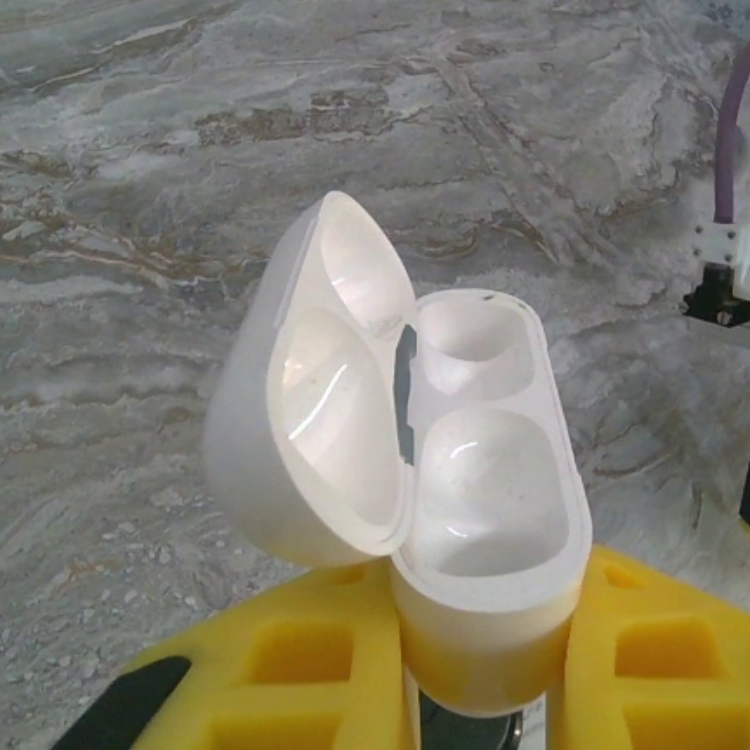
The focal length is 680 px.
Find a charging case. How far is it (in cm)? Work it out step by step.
Location: (384, 424)
Endpoints: (252, 303), (579, 588)
Size in pixels = sqrt((579 - 252)^2 + (588 - 303)^2) = 434 px
Actual size ≈ 4.4 cm
Depth = focal length * actual size / size in pixels = 680 * 4.4 / 434 = 6.9 cm
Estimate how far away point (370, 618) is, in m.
0.068
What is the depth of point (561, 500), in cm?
7.5
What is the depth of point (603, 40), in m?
0.545
